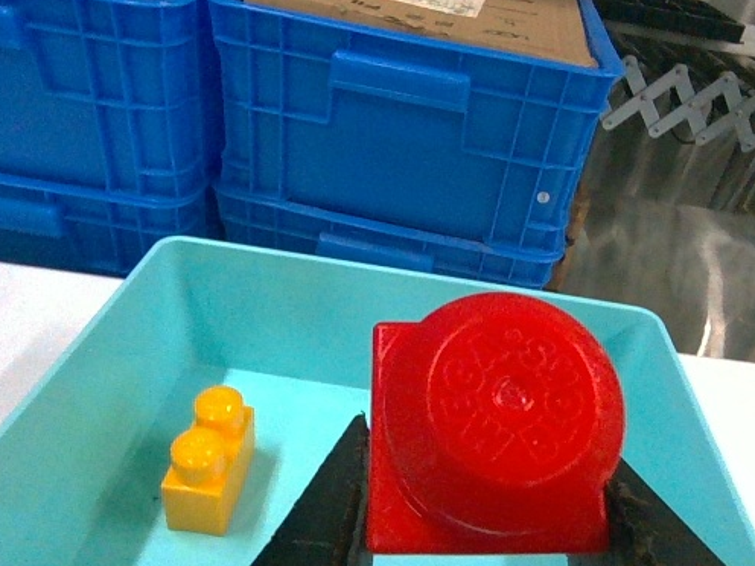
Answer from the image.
Query: If the yellow two-stud brick at pixel [212, 452] tows the red block at pixel [500, 399] behind it, which way is the pair heading in the image, left or right?
Result: Left
Query: If the rule is 'grab the red block at pixel [500, 399] unless it is closer to the camera than the yellow two-stud brick at pixel [212, 452]', should the red block at pixel [500, 399] be grabbed?
Result: No
Query: To crop away whatever lies beyond the yellow two-stud brick at pixel [212, 452], on the side opposite the red block at pixel [500, 399], which edge of the image would you trim, right or left?
Result: Left
